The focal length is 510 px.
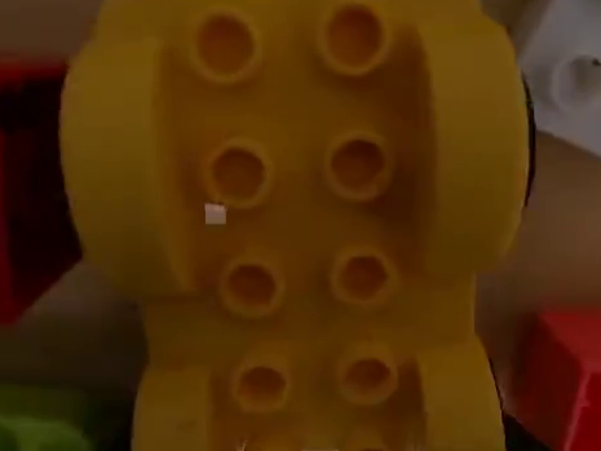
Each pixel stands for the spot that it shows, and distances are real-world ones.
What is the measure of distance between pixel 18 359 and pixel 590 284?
114 mm

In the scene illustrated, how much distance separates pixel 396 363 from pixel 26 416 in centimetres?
6.5

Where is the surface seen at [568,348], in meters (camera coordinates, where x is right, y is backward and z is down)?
(0.046, -0.083, 0.021)

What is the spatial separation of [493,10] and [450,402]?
60 millimetres

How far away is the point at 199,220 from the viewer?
0.063 meters

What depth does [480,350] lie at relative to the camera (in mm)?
69

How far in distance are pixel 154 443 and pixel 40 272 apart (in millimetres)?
28

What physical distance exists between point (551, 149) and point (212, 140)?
61 mm

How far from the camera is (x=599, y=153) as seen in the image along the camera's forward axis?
82 mm

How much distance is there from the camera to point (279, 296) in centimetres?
6.4

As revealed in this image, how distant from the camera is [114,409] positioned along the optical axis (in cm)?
9.6

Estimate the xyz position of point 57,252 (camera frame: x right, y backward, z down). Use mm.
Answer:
(-34, -72, 4)

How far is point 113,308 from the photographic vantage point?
0.096 metres

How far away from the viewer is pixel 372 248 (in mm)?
62

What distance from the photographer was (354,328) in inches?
2.67

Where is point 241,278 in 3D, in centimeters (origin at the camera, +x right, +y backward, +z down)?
(-0.8, -6.5, 0.7)

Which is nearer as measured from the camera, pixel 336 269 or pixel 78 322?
pixel 336 269

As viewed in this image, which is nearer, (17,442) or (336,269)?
(336,269)

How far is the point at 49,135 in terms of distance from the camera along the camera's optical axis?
0.068 m

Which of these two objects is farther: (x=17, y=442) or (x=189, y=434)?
(x=17, y=442)

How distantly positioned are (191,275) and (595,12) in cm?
7.1
